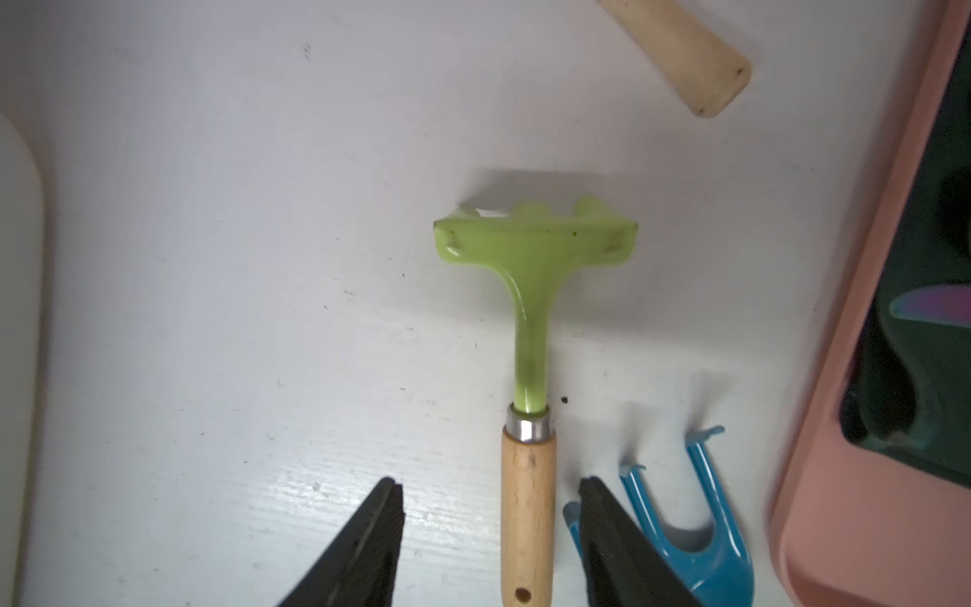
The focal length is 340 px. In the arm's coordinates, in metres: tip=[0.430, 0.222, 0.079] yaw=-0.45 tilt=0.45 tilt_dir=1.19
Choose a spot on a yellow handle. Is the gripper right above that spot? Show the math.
Yellow handle: at (527, 458)
Going straight down, the gripper lands at: (490, 414)
Error right in the image ≈ 0.015 m
Error up in the image ≈ -0.007 m
Image right, in the arm's axes = (cos(yaw), sin(yaw)) = (cos(-0.45), sin(-0.45)) = (0.900, -0.435)
Image up, in the arm's axes = (-sin(yaw), cos(yaw)) = (0.435, 0.900)
Move = error right × image right + error up × image up = 0.015 × (0.900, -0.435) + (-0.007) × (0.435, 0.900) = (0.010, -0.013) m
New position = tip + move = (0.430, 0.222) + (0.010, -0.013) = (0.440, 0.209) m
Distance to move = √(0.010² + (-0.013)²) = 0.016 m
Lined up (within 0.02 m)? 0.016 < 0.02, so yes
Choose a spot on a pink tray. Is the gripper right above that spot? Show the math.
Pink tray: at (871, 523)
Going straight down, the gripper lands at: (490, 414)
Error right in the image ≈ 0.170 m
Error up in the image ≈ -0.042 m
Image right, in the arm's axes = (cos(yaw), sin(yaw)) = (cos(-0.45), sin(-0.45)) = (0.900, -0.435)
Image up, in the arm's axes = (-sin(yaw), cos(yaw)) = (0.435, 0.900)
Move = error right × image right + error up × image up = 0.170 × (0.900, -0.435) + (-0.042) × (0.435, 0.900) = (0.135, -0.112) m
New position = tip + move = (0.430, 0.222) + (0.135, -0.112) = (0.565, 0.110) m
Distance to move = √(0.135² + (-0.112)²) = 0.175 m
Lined up (within 0.02 m)? 0.175 ≥ 0.02, so no
